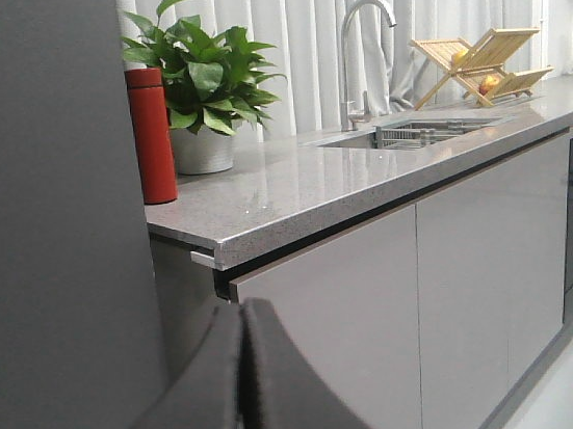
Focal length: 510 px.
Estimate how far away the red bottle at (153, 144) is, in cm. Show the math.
Physical size ≈ 23.8 cm
Endpoints: (142, 69), (162, 202)
Apparent size = sqrt((162 - 142)^2 + (202 - 69)^2) = 134 px
Depth = focal length * physical size / apparent size = 510 * 23.8 / 134 = 90.6 cm
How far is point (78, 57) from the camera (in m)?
0.522
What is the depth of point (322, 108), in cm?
176.1
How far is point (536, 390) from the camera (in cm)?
177.8
